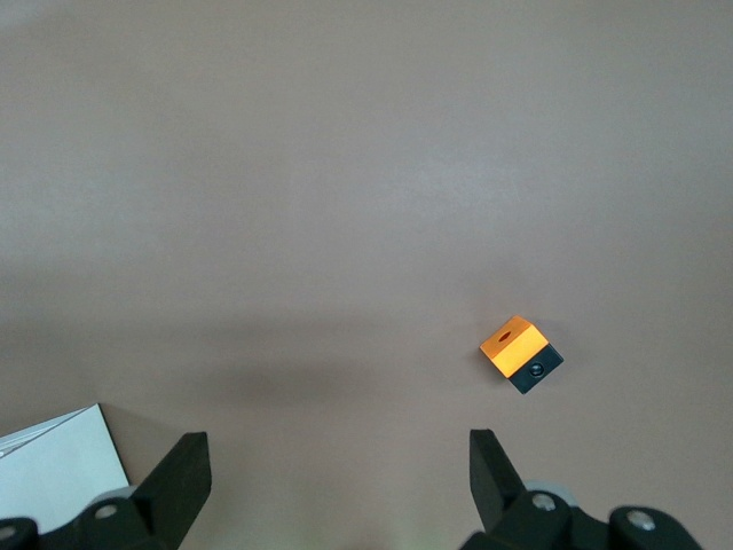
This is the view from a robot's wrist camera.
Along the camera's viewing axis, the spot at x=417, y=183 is 24.9 in out.
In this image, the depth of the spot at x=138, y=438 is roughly 26.9 in.
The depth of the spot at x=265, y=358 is 26.2 in.
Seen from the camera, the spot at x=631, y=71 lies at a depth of 23.9 in.
